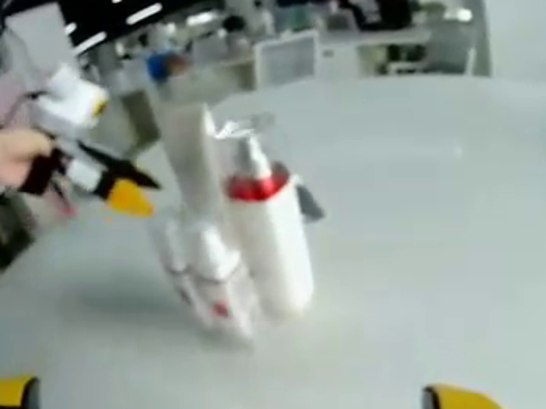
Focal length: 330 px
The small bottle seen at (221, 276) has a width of 39 millimetres.
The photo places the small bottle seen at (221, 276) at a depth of 223 millimetres.
